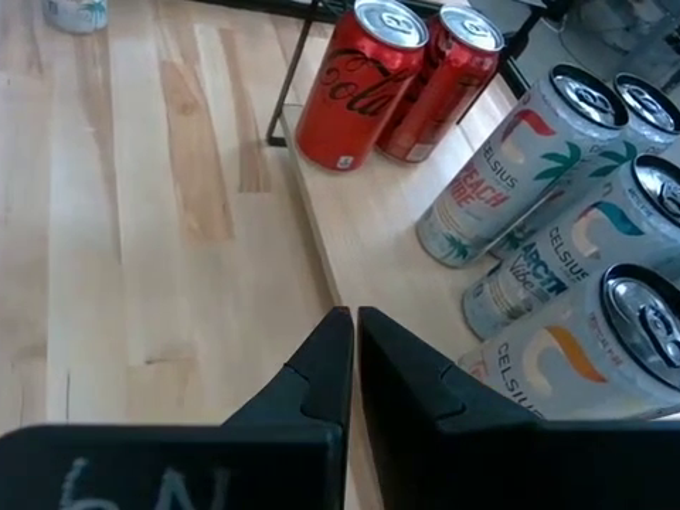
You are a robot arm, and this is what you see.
The picture puts the spot at pixel <224, 410> at a depth of 0.30 metres.
Of the spot at pixel <615, 408> and the spot at pixel <84, 444>, the one sitting further away is the spot at pixel <615, 408>.
The 3D distance between the spot at pixel <302, 296> and the spot at pixel <649, 397> comes to 0.24 metres.
In this image, the depth of the spot at pixel <354, 437> is roughly 0.32 metres.
The spot at pixel <615, 408> and the spot at pixel <354, 437> are 0.18 metres apart.
